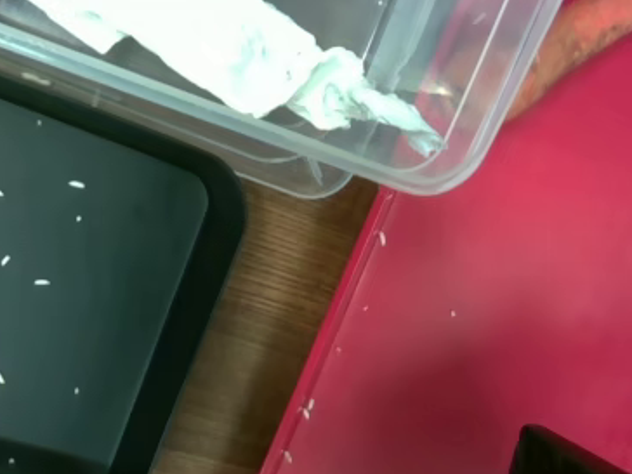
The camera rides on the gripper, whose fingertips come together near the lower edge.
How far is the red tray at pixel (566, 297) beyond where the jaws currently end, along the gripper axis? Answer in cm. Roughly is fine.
19 cm

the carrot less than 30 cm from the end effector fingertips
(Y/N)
Y

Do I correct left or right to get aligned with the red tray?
Right

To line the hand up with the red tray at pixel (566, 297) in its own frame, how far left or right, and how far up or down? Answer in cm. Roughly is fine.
17 cm to the right, 8 cm down

